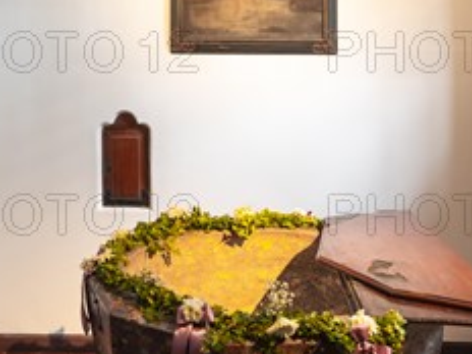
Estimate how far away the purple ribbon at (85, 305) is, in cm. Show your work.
Edges: (83, 274), (88, 336)
True span ≈ 20.6 cm
Span in pixels = sqrt((88 - 83)^2 + (336 - 274)^2) = 62 px
Focal length ≈ 570 px
Distance = focal length * true span / span in pixels = 570 * 20.6 / 62 = 189.4 cm
